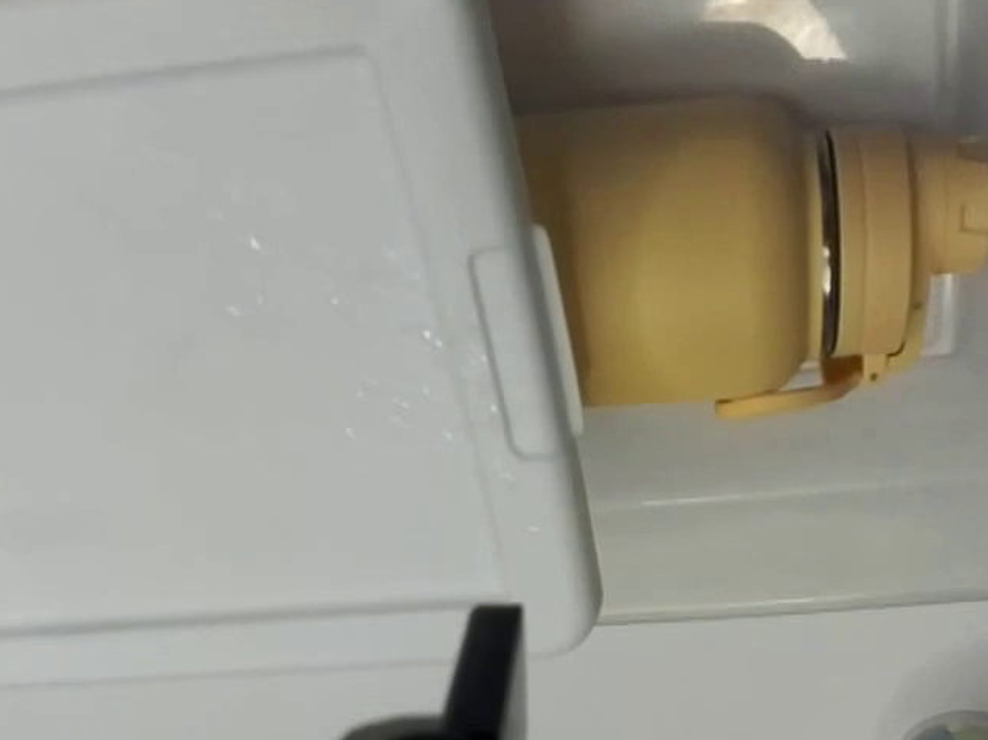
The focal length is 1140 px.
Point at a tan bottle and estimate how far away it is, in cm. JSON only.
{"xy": [751, 230], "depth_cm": 31.0}
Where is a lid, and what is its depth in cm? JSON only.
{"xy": [96, 388], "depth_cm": 31.1}
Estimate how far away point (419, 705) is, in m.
0.512
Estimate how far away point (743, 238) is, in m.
0.310
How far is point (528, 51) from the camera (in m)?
0.354
